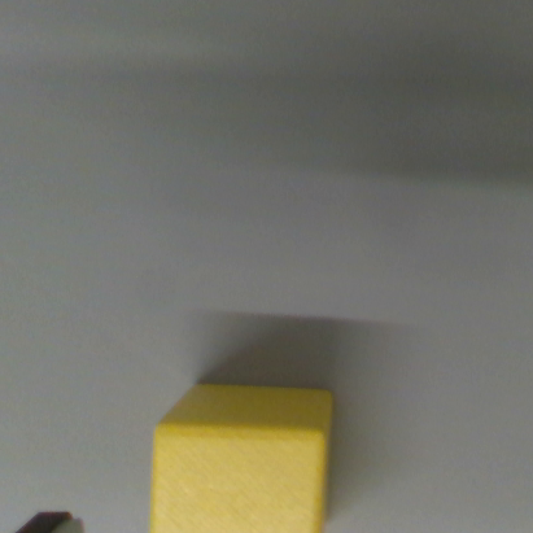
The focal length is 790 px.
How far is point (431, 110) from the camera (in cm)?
23.3
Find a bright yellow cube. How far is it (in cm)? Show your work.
Position in the image: (240, 454)
Opposite edges: (154, 465), (326, 472)
Apparent size = √((326 - 154)² + (472 - 465)²) = 172 px
Actual size ≈ 4.3 cm
Depth = focal length · actual size / apparent size = 790 · 4.3 / 172 = 19.8 cm
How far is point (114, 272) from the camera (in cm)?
23.9
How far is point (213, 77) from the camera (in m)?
0.233
